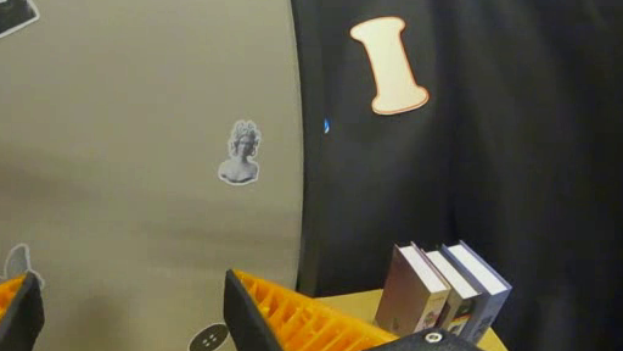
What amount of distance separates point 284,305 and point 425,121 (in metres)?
0.971

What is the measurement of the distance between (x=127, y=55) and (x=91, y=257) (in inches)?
4.75

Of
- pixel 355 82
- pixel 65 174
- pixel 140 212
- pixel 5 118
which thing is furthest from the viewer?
pixel 355 82

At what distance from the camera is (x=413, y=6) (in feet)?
3.362

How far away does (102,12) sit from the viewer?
152mm

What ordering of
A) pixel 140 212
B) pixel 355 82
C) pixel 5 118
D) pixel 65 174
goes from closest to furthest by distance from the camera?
pixel 5 118 < pixel 65 174 < pixel 140 212 < pixel 355 82

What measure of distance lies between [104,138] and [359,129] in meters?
0.866

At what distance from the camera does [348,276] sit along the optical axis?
3.227 ft

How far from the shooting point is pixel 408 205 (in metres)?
1.028

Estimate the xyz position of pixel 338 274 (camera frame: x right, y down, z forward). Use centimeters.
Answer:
(8.9, 28.1, 97.9)

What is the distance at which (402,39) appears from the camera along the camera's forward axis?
101.5 centimetres

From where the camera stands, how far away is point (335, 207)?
984 mm

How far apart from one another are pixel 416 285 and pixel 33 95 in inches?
20.27

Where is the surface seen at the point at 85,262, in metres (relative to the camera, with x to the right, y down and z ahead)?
(-0.108, 0.055, 0.171)

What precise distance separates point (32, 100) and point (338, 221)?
88.8 centimetres

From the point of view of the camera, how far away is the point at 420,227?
41.09 inches

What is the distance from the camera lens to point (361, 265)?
99.2 centimetres

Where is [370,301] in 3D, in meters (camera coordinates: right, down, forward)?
(0.147, 0.291, 0.779)

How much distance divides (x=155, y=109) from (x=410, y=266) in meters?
0.458

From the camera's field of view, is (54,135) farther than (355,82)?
No

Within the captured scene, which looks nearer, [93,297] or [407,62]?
[93,297]

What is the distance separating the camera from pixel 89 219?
6.62 inches

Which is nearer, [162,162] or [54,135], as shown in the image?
[54,135]
